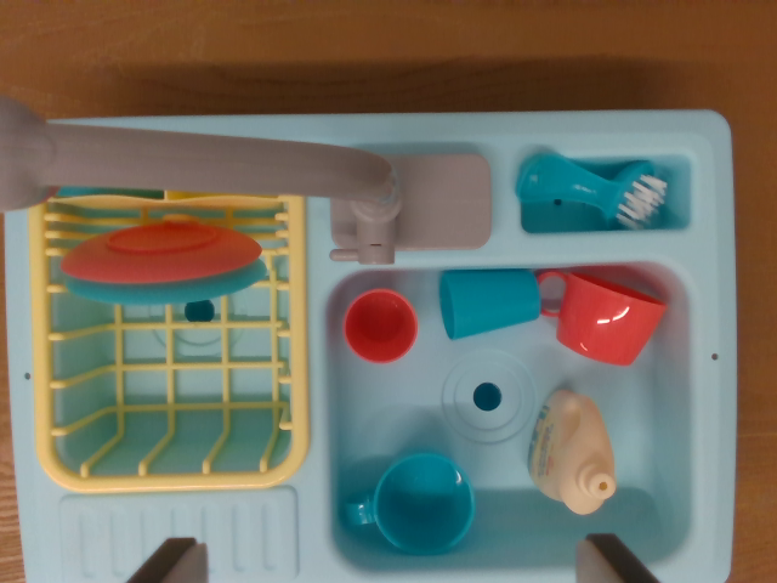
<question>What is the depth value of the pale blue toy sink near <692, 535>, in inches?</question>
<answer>16.2 in.</answer>
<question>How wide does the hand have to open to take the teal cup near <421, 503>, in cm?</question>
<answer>5.8 cm.</answer>
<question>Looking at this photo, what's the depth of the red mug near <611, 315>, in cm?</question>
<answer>41.4 cm.</answer>
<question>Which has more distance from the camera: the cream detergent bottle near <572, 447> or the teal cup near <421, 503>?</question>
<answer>The teal cup.</answer>
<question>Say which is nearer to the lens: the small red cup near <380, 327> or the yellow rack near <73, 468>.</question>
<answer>The yellow rack.</answer>
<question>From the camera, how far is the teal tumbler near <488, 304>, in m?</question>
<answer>0.426 m.</answer>
